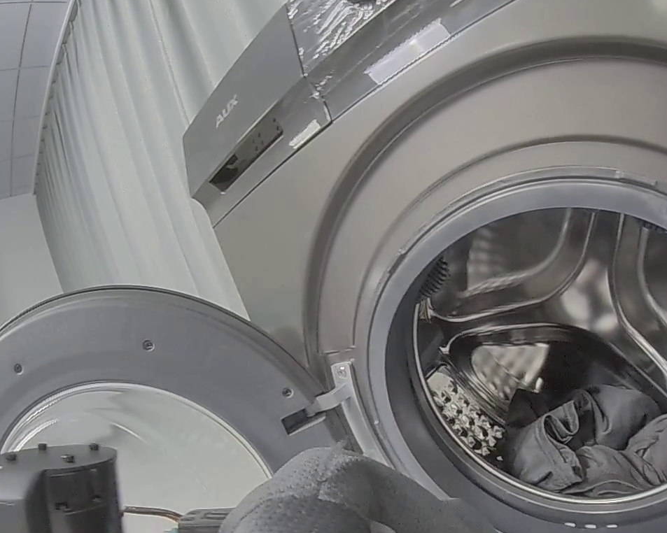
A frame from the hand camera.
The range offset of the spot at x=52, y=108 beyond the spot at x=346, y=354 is two thousand eighty-seven millimetres.
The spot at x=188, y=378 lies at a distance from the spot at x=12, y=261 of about four thousand one hundred six millimetres.
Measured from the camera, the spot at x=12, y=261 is two thousand nine hundred seventy-three millimetres away.
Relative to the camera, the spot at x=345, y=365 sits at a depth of three hundred thirty millimetres.
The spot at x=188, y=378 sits two hundred eighty-eight millimetres from the camera.
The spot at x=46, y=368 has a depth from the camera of two hundred sixty-one millimetres.
